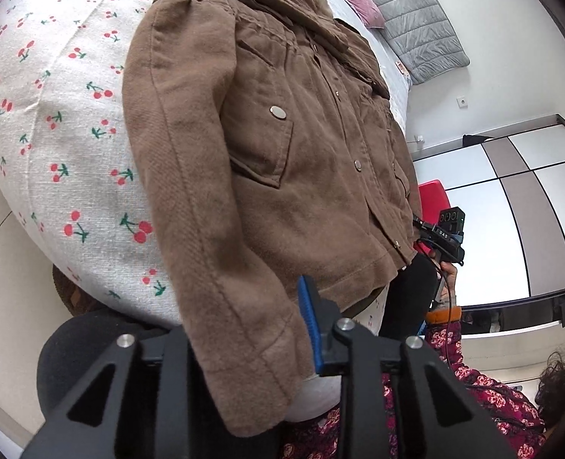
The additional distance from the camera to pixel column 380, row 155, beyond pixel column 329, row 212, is 0.16 m.
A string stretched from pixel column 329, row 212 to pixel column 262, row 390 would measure 0.15 m.
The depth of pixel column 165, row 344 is 0.07 m.
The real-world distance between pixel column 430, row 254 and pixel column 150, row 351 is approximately 0.58 m.
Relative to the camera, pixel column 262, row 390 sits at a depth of 0.07 m.
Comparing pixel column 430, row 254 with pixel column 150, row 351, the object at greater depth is pixel column 430, row 254.
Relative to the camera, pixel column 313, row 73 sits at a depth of 0.25 m.
